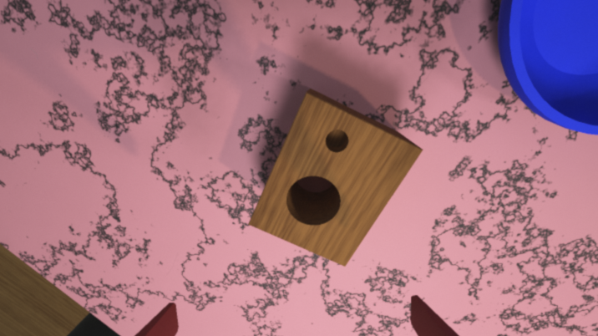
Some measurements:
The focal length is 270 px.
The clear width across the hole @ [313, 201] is 1.2 inches.
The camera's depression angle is 72 deg.
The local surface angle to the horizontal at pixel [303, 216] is 90 deg.
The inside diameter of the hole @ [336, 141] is 0.4 inches.
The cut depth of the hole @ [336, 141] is 0.4 inches.
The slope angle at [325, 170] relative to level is 0 deg.
